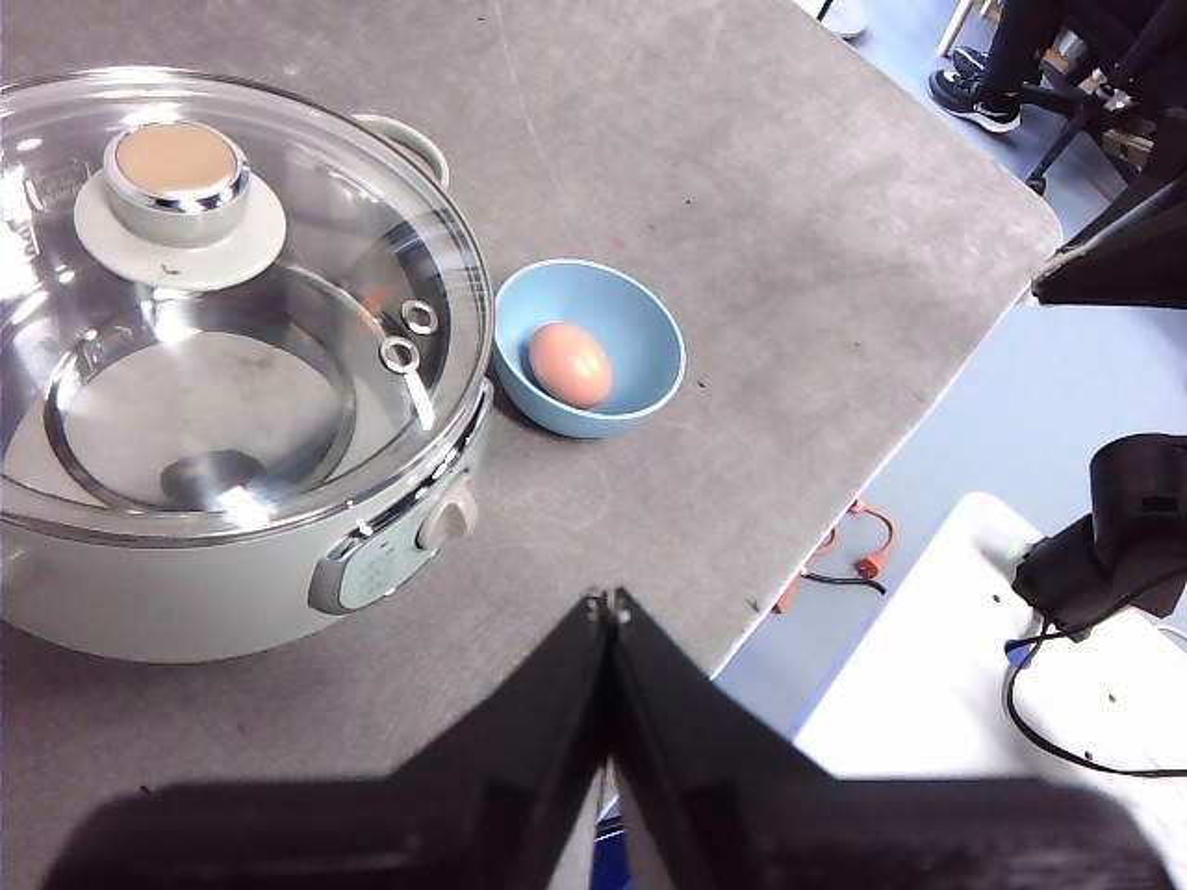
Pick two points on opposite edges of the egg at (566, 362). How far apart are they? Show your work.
True size ≈ 5.6 cm
Opposite edges: (528, 343), (611, 385)
Size in the image = sqrt((611 - 528)^2 + (385 - 343)^2) = 93 px
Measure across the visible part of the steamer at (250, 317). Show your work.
True size ≈ 26.4 cm
Opposite edges: (250, 80), (250, 653)
Size in the image = 653 - 80 = 573 px
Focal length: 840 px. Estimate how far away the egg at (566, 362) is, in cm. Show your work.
Distance = focal length * true size / size in the image = 840 * 5.6 / 93 = 50.6 cm
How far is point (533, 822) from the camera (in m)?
0.07
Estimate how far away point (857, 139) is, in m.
0.80
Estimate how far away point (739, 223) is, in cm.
68.3
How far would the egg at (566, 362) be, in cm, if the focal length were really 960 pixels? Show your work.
Distance = focal length * true size / size in the image = 960 * 5.6 / 93 = 57.8 cm
